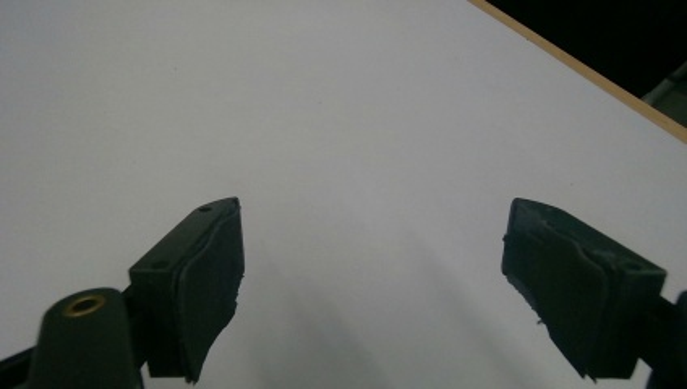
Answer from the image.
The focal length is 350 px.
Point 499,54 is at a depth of 33.5 centimetres.
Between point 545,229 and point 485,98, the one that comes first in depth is point 545,229.
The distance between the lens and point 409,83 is 26.4 centimetres.
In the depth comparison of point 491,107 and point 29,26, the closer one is point 29,26.
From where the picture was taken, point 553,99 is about 30.1 centimetres away.
